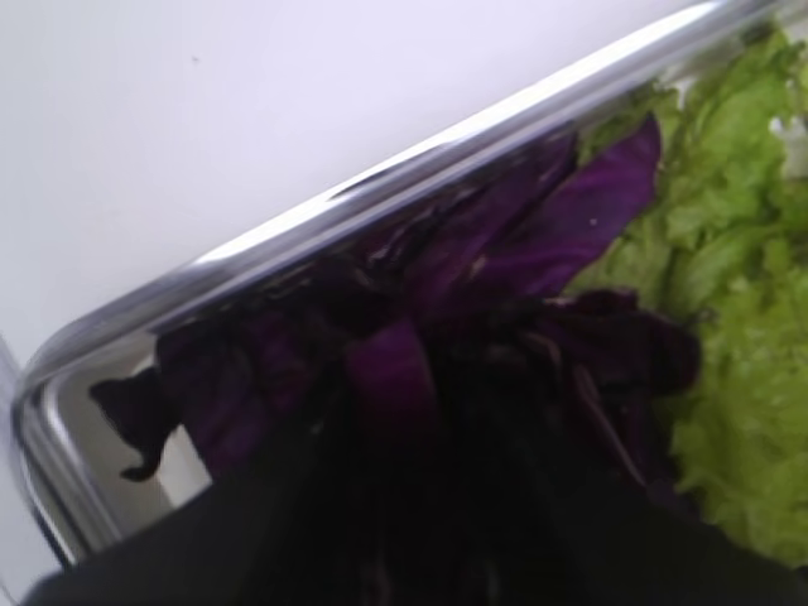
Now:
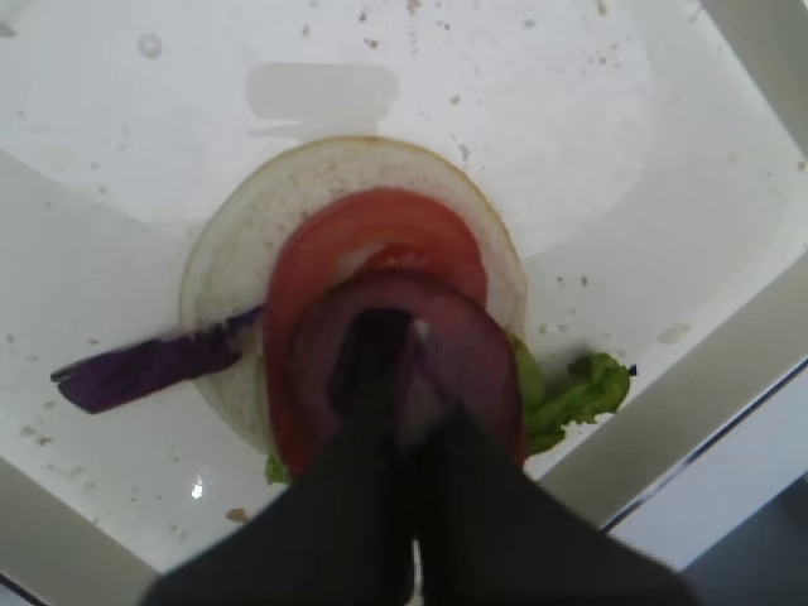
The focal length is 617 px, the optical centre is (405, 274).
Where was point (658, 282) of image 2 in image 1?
out of view
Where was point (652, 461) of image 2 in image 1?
out of view
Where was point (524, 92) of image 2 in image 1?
out of view
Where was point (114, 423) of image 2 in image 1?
out of view
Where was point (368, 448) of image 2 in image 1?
on the gripper
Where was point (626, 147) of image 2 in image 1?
out of view
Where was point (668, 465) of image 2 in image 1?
out of view
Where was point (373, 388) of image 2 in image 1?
on the gripper
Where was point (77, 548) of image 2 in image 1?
out of view
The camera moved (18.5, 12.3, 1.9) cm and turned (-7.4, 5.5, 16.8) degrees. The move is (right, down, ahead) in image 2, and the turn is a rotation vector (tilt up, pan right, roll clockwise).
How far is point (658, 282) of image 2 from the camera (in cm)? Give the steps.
In image 1: out of view, so can't triangulate
Depth ≈ 19.1 cm
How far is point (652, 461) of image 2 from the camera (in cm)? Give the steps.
In image 1: out of view, so can't triangulate
Depth ≈ 18.6 cm
